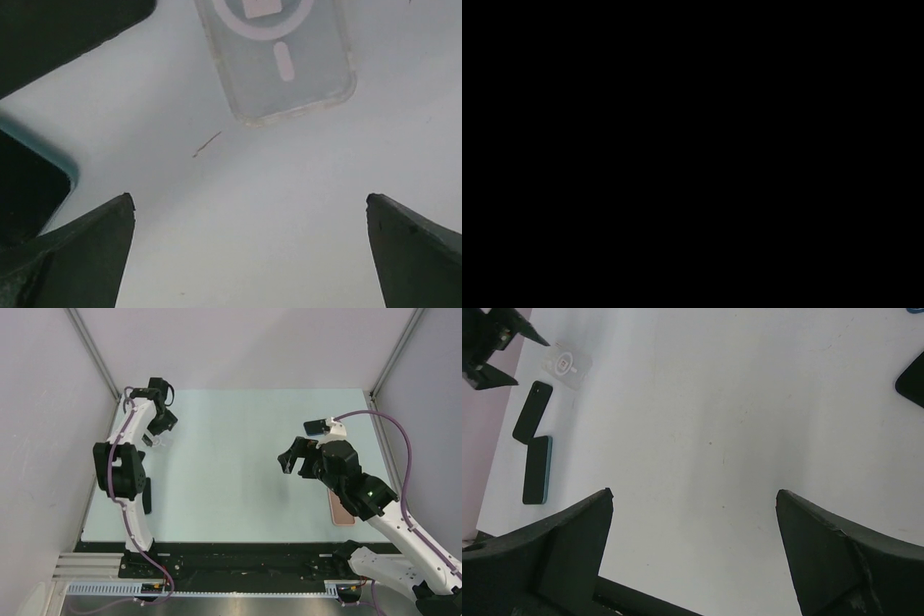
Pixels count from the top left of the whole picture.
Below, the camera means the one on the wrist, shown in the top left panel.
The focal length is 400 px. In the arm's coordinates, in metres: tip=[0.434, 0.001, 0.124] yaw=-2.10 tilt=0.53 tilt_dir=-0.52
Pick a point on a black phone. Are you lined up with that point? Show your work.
Black phone: pixel (35, 6)
Going straight down, the gripper lands at: (250, 126)
Error right in the picture ≈ -0.119 m
Error up in the picture ≈ 0.071 m
Picture right, in the arm's axes = (cos(yaw), sin(yaw)) = (cos(-2.10), sin(-2.10)) = (-0.505, -0.863)
Picture up, in the arm's axes = (-sin(yaw), cos(yaw)) = (0.863, -0.505)
Move = error right * picture right + error up * picture up = -0.119 * (-0.505, -0.863) + 0.071 * (0.863, -0.505) = (0.121, 0.067) m
New position = tip + move = (0.434, 0.001) + (0.121, 0.067) = (0.555, 0.068) m
Length of the move = sqrt(0.121^2 + 0.067^2) = 0.138 m
Lined up (within 0.02 m)? 0.138 >= 0.02, so no
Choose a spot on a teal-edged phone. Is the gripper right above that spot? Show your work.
Teal-edged phone: pixel (0, 199)
Going straight down, the gripper lands at: (250, 126)
Error right in the picture ≈ -0.169 m
Error up in the picture ≈ -0.050 m
Picture right, in the arm's axes = (cos(yaw), sin(yaw)) = (cos(-2.10), sin(-2.10)) = (-0.505, -0.863)
Picture up, in the arm's axes = (-sin(yaw), cos(yaw)) = (0.863, -0.505)
Move = error right * picture right + error up * picture up = -0.169 * (-0.505, -0.863) + (-0.050) * (0.863, -0.505) = (0.042, 0.171) m
New position = tip + move = (0.434, 0.001) + (0.042, 0.171) = (0.476, 0.172) m
Length of the move = sqrt(0.042^2 + 0.171^2) = 0.176 m
Lined up (within 0.02 m)? 0.176 >= 0.02, so no
